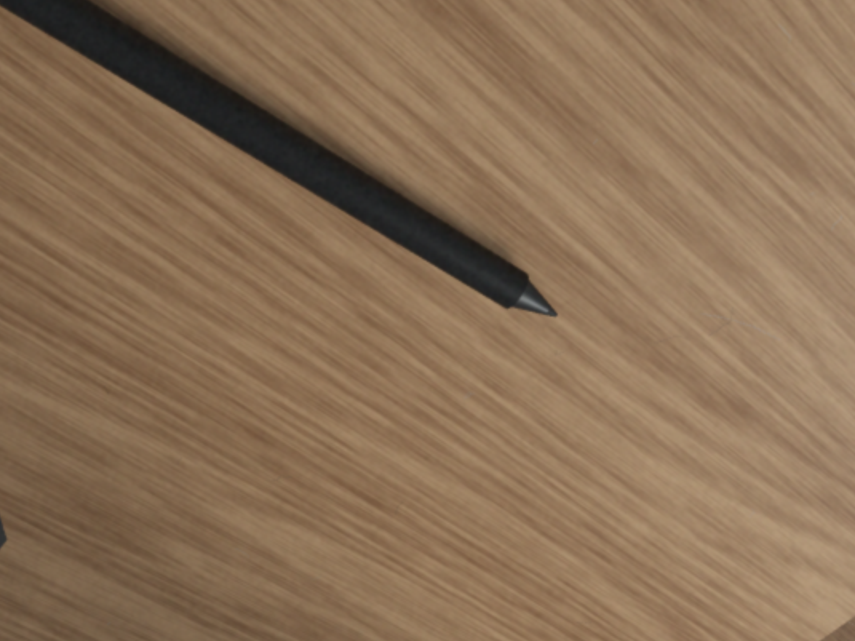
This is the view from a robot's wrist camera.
Q: how much distance between gripper fingers and the pen
A: 11.1 centimeters
Q: What side-to-side motion aligns the claw with point (513, 19)?
A: Right: 0.2 centimeters
Q: Relative move from jaws to point (681, 638)?
A: Right: 4.8 centimeters; down: 14.3 centimeters; forward: 13.9 centimeters
Q: End effector frame, image vertical: up or down toward point (513, 19)?
A: Up
Q: In this image, is point (91, 338) less than 30 centimeters from the tips of the fingers? Answer yes or no.
A: Yes
